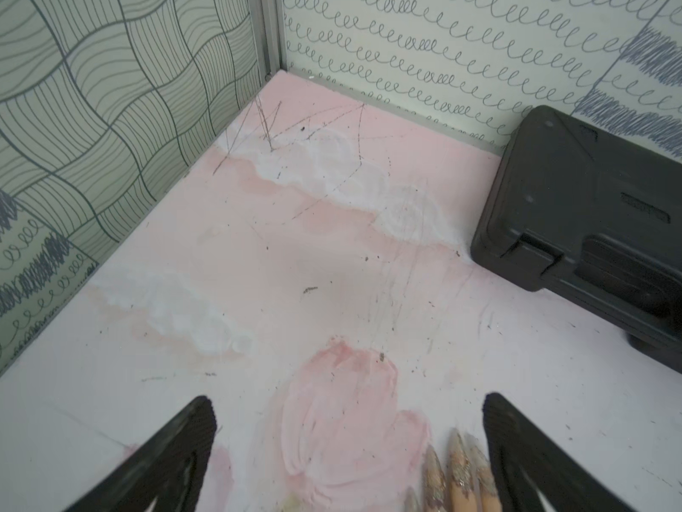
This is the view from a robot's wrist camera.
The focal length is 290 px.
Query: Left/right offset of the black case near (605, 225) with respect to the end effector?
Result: Right: 22.1 centimetres.
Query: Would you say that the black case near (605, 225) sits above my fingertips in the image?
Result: Yes.
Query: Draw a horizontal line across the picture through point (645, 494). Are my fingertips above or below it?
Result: Above.
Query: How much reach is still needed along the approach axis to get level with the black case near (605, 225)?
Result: 16.6 centimetres.
